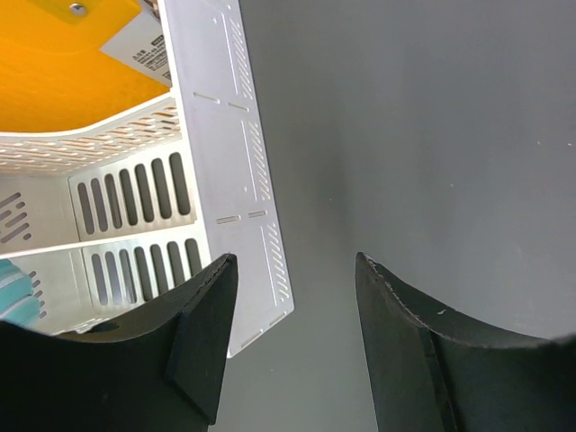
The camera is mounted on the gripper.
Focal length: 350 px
How far is the white slotted bin at pixel (229, 162) from where the picture was taken in mm? Use a full sentence.
Answer:
In this image, the depth of the white slotted bin at pixel (229, 162) is roughly 241 mm.
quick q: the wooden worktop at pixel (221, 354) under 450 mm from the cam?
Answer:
I don't see any wooden worktop in this image.
